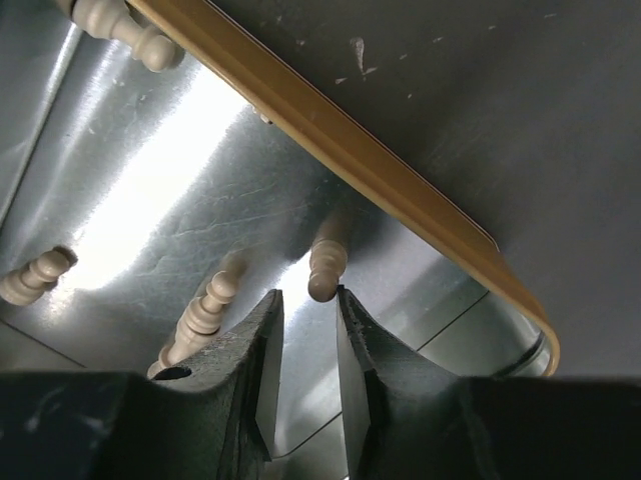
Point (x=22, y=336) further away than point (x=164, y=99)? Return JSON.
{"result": true}
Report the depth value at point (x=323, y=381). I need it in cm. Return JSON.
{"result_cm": 19.8}
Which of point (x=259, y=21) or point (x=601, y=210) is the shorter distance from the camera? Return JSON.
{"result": "point (x=259, y=21)"}
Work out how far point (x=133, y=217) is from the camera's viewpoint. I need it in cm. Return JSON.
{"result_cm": 16.4}
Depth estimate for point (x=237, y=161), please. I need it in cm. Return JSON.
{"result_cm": 15.0}
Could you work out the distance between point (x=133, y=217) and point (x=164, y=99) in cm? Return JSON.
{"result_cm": 5.2}
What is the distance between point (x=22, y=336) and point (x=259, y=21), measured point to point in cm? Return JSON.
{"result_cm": 19.1}
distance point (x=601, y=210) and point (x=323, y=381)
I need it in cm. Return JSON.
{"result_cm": 14.4}
